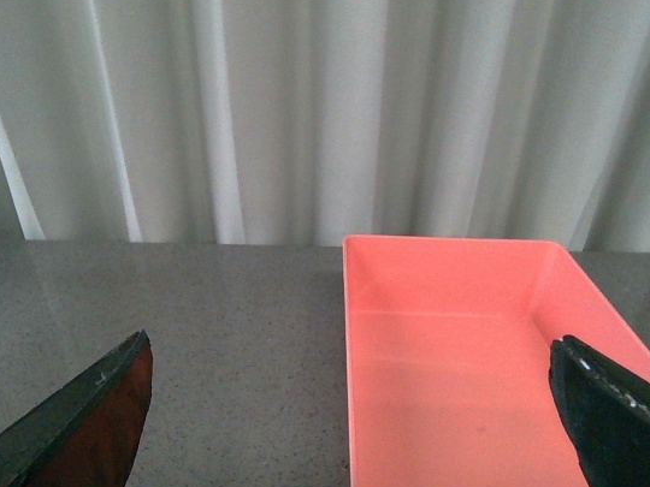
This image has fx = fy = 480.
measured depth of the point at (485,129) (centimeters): 63.2
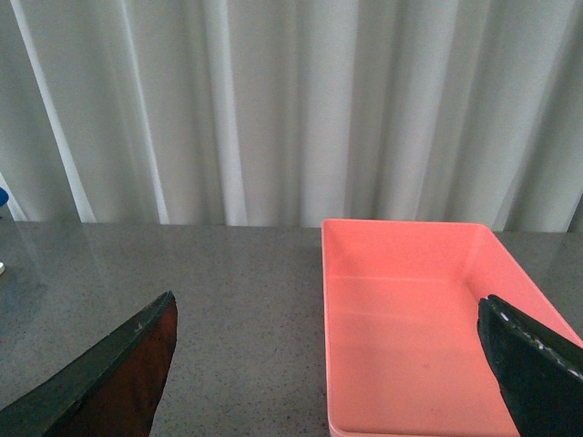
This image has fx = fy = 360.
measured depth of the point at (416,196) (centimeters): 67.8
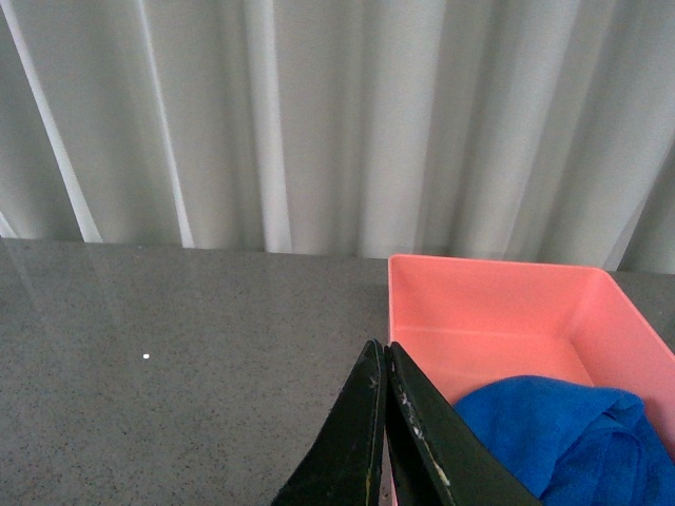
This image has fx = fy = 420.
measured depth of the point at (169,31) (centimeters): 51.7
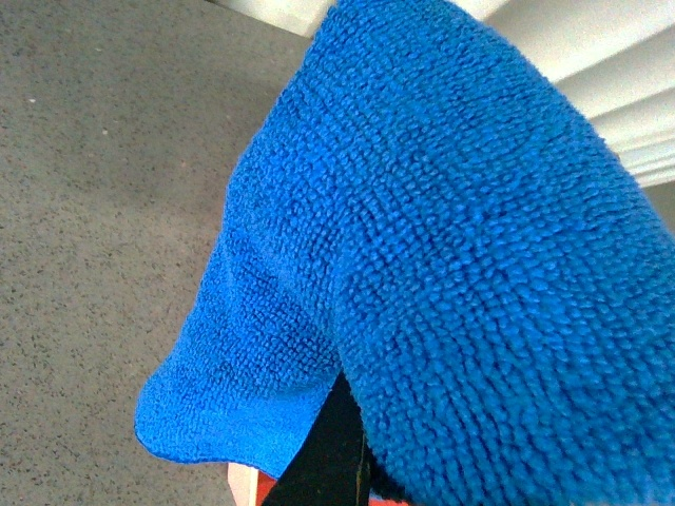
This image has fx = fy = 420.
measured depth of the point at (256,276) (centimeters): 9.5
